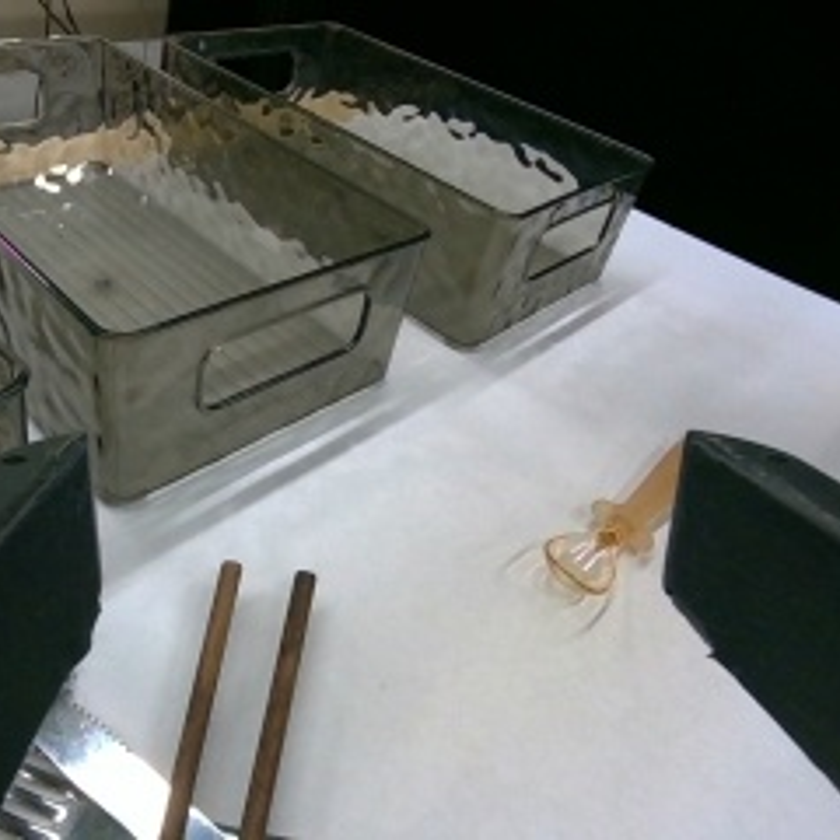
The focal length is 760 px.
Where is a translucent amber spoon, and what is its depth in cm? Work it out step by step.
Pixel: (579, 551)
Edge pixels: (608, 501), (647, 551)
Size in pixels = sqrt((647 - 608)**2 + (551 - 501)**2) = 63 px
Real size ~ 2.4 cm
Depth = focal length * real size / size in pixels = 760 * 2.4 / 63 = 29.0 cm
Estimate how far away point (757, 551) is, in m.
0.079
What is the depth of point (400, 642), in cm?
25.0
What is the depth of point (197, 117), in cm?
39.3
